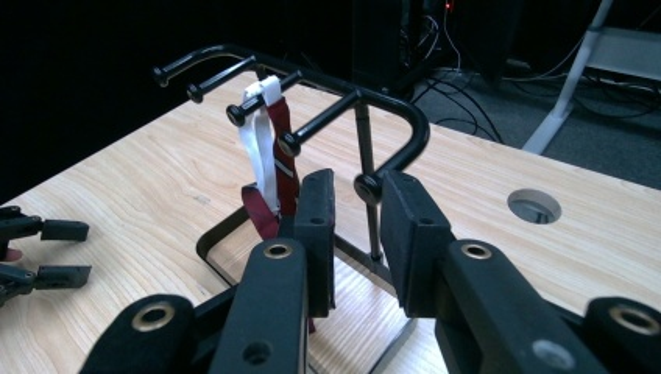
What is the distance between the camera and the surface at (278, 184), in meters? Roughly 0.227 m from the viewpoint.
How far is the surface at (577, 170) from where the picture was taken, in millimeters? Estimated at 376 mm.
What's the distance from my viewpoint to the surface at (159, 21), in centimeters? It's roughly 113.0 cm from the lens.
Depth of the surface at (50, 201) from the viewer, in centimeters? About 43.9 cm.
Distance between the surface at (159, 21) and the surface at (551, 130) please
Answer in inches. Estimated: 59.8 in.
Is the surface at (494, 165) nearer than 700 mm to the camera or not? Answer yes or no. Yes.
